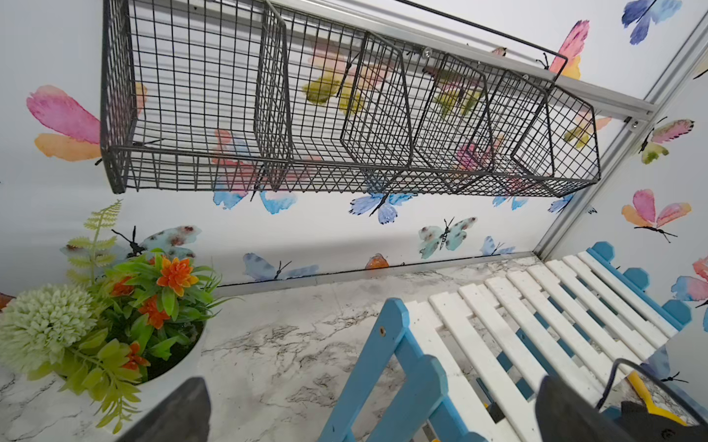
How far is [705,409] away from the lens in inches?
25.11

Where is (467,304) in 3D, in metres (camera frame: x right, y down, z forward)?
(0.088, 0.060, 0.254)

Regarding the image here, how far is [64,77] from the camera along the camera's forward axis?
12.47 inches

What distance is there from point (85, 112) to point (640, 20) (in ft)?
2.68

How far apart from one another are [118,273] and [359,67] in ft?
1.04

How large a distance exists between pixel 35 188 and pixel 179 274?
22.0cm

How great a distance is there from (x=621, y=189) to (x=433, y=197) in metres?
0.48

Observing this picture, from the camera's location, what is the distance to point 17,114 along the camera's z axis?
1.057ft

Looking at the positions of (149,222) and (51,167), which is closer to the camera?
(51,167)

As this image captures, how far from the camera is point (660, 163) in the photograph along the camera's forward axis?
2.214 ft

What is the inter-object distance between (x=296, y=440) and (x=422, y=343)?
28.3 centimetres

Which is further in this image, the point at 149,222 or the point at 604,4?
the point at 604,4

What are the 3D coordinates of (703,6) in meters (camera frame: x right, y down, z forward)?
(0.645, -0.372, 0.563)

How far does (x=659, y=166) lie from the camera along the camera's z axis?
2.222ft

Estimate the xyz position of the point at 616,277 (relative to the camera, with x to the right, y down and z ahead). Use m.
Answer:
(0.273, 0.054, 0.336)

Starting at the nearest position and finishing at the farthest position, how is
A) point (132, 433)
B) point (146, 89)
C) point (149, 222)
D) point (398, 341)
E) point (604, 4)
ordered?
point (132, 433), point (398, 341), point (146, 89), point (149, 222), point (604, 4)

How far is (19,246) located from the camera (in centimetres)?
40.1

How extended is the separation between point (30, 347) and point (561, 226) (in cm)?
99.2

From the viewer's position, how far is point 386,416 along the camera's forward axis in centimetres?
22.7

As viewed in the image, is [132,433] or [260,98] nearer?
[132,433]

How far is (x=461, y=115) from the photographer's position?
0.51 meters

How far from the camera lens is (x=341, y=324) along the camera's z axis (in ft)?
1.79

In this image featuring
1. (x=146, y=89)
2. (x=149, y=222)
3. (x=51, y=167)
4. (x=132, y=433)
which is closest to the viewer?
(x=132, y=433)
